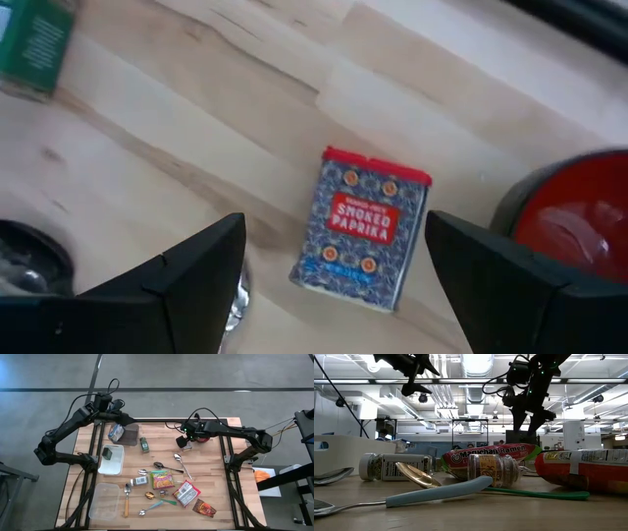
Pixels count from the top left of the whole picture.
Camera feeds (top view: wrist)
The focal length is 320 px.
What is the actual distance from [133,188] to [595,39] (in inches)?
13.61

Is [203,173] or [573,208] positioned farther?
[203,173]

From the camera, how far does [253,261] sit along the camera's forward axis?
0.228m

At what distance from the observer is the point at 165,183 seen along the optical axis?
23.7 cm

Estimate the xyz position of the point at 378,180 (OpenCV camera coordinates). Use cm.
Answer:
(3.8, 0.3, 18.1)

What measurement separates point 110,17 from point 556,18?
33.2 centimetres

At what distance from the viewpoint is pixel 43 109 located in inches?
9.76

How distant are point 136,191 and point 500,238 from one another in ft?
0.782

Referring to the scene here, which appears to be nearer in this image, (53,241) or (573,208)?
(573,208)

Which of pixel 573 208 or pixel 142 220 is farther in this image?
pixel 142 220

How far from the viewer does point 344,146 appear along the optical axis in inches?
9.04

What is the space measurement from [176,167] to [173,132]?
0.027 metres

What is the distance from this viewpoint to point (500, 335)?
72 millimetres

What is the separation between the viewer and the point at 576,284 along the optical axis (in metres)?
0.060

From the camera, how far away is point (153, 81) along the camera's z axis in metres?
0.244

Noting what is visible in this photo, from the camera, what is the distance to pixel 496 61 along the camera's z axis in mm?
227

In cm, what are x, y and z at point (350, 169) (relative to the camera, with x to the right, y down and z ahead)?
(2.2, -0.3, 18.3)
